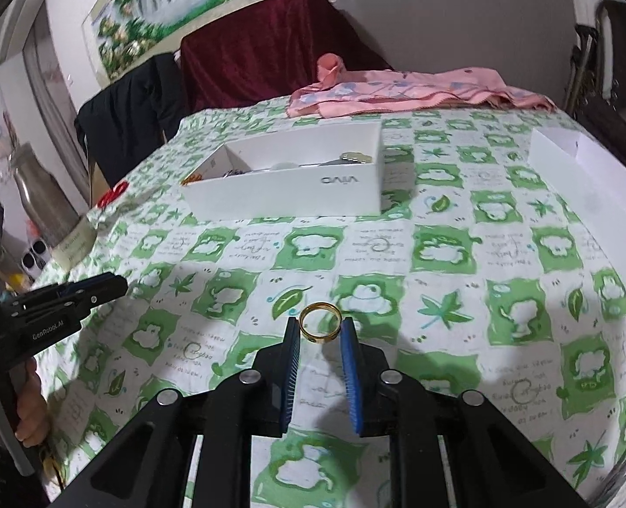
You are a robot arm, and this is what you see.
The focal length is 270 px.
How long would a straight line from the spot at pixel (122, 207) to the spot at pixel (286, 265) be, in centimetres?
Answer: 34.5 centimeters.
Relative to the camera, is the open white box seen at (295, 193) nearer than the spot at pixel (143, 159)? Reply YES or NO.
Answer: YES.
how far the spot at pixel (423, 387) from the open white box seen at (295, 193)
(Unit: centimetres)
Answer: 17.0 centimeters.
